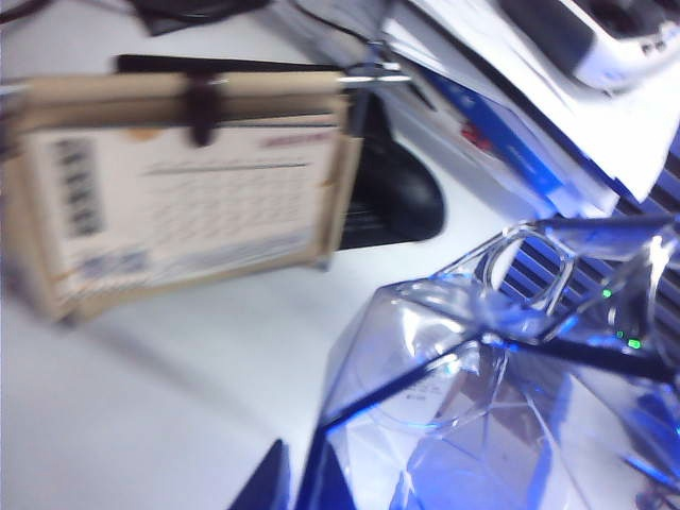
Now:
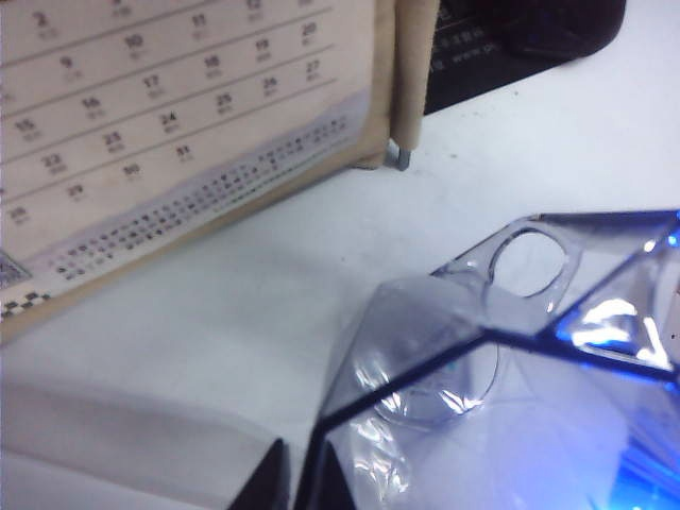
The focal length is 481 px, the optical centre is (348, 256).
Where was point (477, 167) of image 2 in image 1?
[363, 279]
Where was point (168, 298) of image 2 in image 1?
[195, 306]
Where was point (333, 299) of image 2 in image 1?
[277, 325]
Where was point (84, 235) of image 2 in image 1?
[182, 257]
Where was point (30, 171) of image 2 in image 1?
[181, 225]
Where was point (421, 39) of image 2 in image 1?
[337, 212]
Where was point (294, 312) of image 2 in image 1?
[256, 327]
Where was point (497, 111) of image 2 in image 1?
[378, 255]
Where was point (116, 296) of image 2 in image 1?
[170, 300]
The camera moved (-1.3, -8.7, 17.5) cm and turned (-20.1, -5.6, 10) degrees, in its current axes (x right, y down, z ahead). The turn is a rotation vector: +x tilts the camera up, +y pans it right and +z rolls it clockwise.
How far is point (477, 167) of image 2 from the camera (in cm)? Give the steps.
In image 1: (363, 279)
Lens distortion: small
Without the rotation = (363, 279) rotated by (20.1, 5.6, -10) degrees = (401, 98)
Disparity in x = 401 − 477 = -76 px
Pixels from centre = 401 − 348 = 53 px
Depth = (focal length × move right − pixels from centre × move ahead) / disparity = (481 × (-1.3) − 53 × 17.5) / (-76) = (-625.3 − 927.5) / (-76) = -1552.8 / (-76) = 20.4 cm
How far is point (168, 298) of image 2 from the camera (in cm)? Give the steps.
In image 1: (195, 306)
Lens distortion: small
Without the rotation = (195, 306) rotated by (20.1, 5.6, -10) degrees = (240, 158)
Disparity in y = 158 − 298 = -140 px
Pixels from centre = 158 − 256 = -98 px
Depth = (focal length × move down − pixels from centre × move ahead) / disparity = (481 × (-8.7) − (-98) × 17.5) / (-140) = (-4184.7 − (-1715)) / (-140) = -2469.7 / (-140) = 17.6 cm
